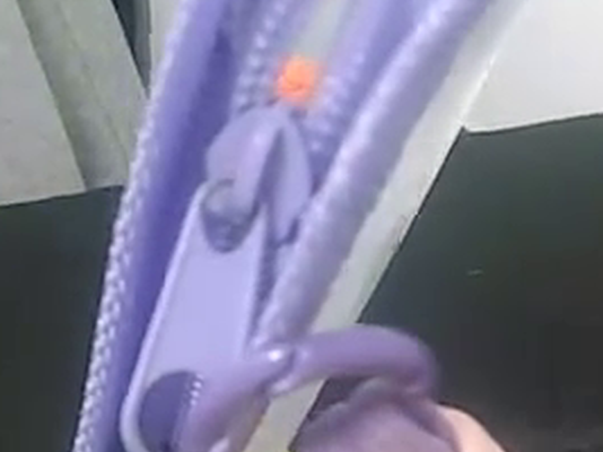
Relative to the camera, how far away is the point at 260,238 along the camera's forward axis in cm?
10.3

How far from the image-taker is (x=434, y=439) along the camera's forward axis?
10.8cm

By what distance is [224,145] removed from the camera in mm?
107

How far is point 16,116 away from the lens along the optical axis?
50.3cm

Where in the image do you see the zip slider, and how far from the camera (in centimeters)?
(222, 213), 10.5 centimeters

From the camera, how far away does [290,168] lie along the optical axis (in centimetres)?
10.4

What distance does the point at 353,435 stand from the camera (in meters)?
0.105
